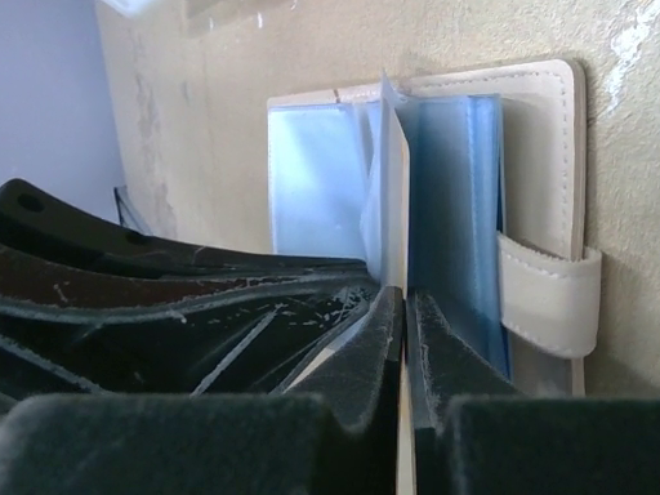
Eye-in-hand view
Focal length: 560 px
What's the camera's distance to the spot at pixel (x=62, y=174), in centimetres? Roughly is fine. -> 73 centimetres
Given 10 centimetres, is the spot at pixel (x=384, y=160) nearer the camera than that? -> nope
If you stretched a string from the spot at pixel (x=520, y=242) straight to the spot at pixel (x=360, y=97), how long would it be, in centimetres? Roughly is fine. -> 8 centimetres
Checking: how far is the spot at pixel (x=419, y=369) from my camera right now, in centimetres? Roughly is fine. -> 9 centimetres
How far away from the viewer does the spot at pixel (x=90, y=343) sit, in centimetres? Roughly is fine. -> 17 centimetres
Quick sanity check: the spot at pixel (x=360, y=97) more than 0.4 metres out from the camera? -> nope
